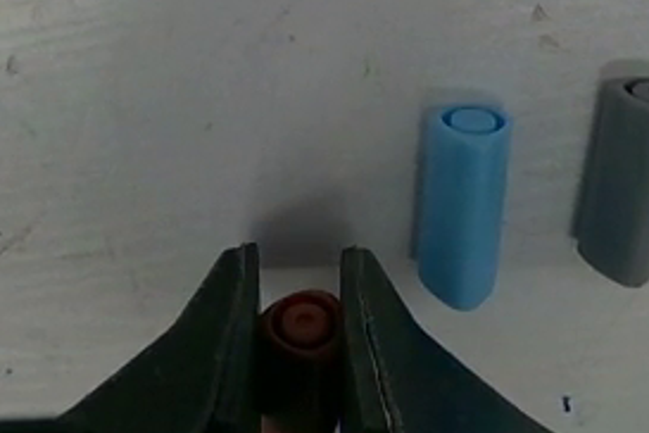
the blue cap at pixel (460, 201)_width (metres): 0.013
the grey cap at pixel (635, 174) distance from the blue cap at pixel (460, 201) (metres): 0.026
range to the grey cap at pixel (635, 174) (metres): 0.137
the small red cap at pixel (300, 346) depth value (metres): 0.128
